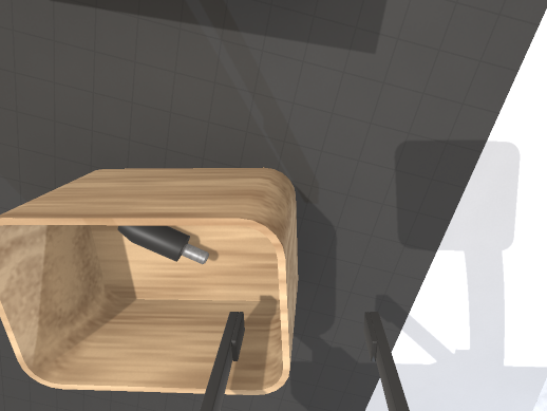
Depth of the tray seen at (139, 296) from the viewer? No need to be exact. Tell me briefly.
From the lens, the tray seen at (139, 296) is about 17 cm away.
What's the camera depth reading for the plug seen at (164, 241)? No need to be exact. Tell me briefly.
The camera sees the plug seen at (164, 241) at a depth of 14 cm.
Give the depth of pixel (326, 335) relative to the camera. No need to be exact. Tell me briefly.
Pixel (326, 335) lies at roughly 17 cm from the camera.
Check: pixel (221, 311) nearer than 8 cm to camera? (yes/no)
no
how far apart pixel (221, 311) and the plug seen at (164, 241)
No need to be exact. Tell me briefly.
Going straight from pixel (221, 311) to the plug seen at (164, 241) covers 4 cm.
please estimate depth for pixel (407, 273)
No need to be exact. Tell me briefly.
The camera is separated from pixel (407, 273) by 15 cm.
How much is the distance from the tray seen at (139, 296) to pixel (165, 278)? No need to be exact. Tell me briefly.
The estimated distance from pixel (165, 278) to the tray seen at (139, 296) is 2 cm.
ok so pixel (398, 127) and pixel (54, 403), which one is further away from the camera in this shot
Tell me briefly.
Given pixel (398, 127) and pixel (54, 403), the farther one from the lens is pixel (54, 403).
